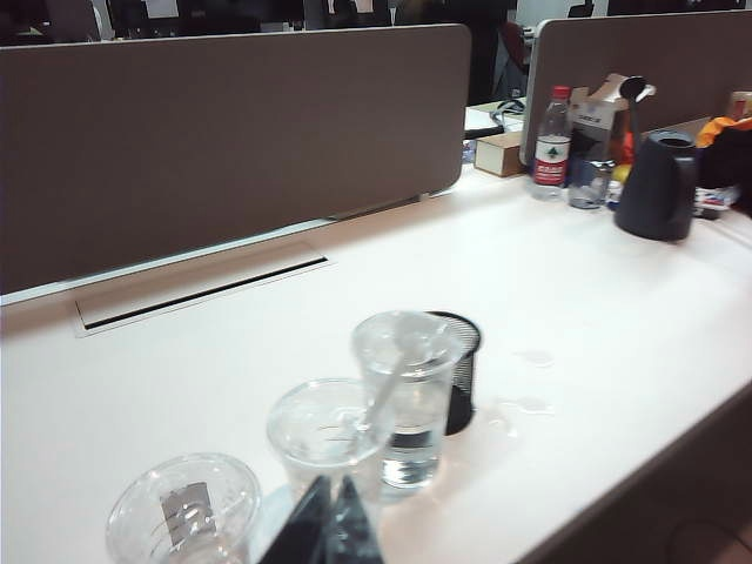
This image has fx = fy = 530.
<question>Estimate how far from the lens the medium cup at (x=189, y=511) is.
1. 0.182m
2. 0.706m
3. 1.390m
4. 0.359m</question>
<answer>4.</answer>
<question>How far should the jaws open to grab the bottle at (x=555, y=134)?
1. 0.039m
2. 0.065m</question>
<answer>2.</answer>
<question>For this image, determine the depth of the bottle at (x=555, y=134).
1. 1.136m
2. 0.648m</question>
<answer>1.</answer>
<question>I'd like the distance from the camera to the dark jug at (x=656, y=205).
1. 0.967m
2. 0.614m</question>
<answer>1.</answer>
